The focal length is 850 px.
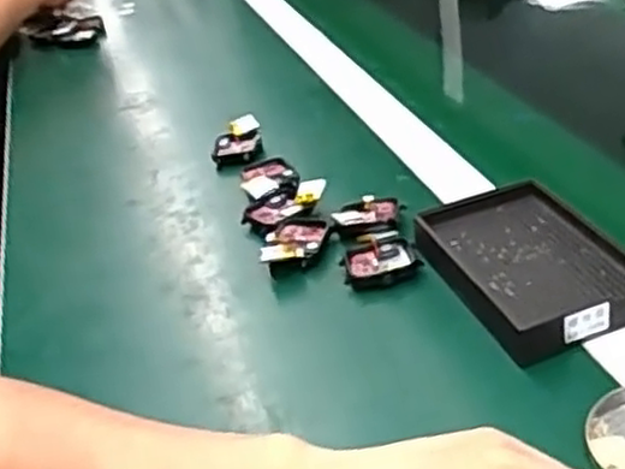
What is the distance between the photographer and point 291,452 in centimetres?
32.9

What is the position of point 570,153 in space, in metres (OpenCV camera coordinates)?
(0.218, -0.068, 0.692)

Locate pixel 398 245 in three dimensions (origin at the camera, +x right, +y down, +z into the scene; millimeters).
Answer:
(56, 7, 537)

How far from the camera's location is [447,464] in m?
0.30

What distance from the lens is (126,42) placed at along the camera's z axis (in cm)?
111.7

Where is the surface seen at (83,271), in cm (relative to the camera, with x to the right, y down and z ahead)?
(-15.2, 2.3, 59.9)

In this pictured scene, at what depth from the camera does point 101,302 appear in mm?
561

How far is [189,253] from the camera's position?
23.23 inches

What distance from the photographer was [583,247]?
0.49 meters

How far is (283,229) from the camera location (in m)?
0.58

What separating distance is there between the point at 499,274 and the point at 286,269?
137 millimetres

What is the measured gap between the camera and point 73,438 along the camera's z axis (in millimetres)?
334

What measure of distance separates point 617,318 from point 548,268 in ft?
0.17

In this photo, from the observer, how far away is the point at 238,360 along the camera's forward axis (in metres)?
0.48

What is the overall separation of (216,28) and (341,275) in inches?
24.37

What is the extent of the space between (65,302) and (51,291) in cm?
2.5

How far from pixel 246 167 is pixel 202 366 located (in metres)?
0.23
